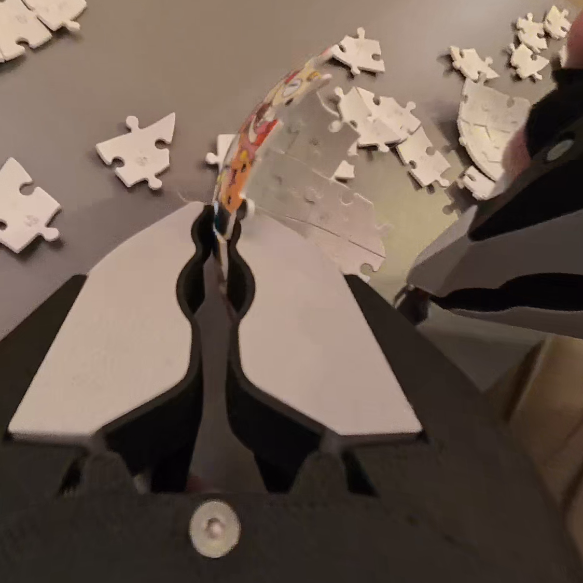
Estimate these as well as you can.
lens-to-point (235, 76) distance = 21 cm.
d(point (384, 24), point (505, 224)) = 21 cm.
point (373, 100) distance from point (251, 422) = 23 cm.
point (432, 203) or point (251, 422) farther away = Point (432, 203).
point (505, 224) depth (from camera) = 13 cm.
